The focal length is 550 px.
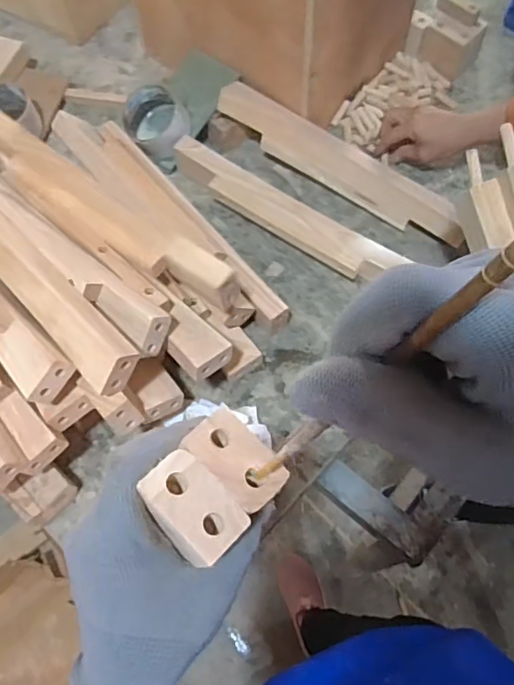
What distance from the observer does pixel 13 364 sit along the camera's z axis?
1.726ft

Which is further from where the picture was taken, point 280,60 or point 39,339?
point 280,60

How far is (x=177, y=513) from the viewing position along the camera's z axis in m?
0.235

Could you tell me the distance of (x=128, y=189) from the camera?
2.244 feet

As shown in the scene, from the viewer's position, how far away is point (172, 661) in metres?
0.243

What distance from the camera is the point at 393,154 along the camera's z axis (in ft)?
2.593

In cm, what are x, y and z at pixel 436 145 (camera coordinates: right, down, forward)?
(24.1, -25.9, 74.1)

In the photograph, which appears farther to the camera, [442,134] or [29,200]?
[442,134]

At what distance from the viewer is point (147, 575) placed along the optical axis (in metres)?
0.237

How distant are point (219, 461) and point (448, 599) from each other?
1253mm

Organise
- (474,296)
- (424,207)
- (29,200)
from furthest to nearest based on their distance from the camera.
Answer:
1. (424,207)
2. (29,200)
3. (474,296)

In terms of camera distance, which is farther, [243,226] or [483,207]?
[243,226]

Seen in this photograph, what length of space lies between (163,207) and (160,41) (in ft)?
1.078

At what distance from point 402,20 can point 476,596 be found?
120.5 centimetres

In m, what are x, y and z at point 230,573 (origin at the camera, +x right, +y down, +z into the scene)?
(-0.012, 0.112, 0.256)

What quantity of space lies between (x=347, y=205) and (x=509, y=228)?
0.270m

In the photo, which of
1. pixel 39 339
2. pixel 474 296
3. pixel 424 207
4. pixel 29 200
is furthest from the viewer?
pixel 424 207

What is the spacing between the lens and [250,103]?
753mm

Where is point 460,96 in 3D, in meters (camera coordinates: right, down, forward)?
(0.315, -0.374, 0.859)

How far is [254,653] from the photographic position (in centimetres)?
122.4

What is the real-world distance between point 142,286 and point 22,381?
151 mm

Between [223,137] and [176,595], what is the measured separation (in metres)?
0.684

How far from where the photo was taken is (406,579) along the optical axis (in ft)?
4.195
